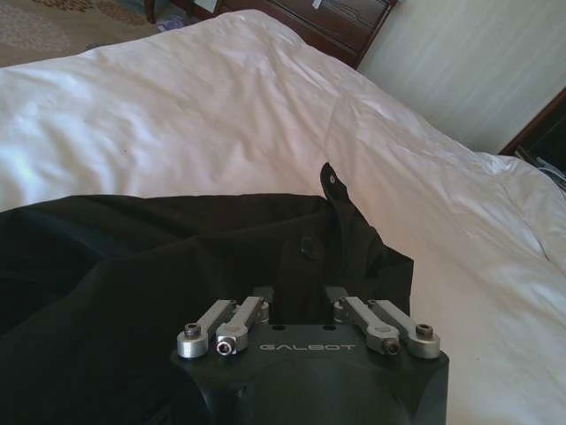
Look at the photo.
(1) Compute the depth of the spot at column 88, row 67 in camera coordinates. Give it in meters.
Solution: ~0.494 meters.
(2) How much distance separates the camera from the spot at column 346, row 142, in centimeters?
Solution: ~75.1 centimeters.
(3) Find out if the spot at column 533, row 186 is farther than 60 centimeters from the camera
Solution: Yes.
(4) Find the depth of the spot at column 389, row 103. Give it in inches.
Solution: ~47.7 inches.
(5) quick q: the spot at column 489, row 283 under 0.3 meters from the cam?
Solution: No.
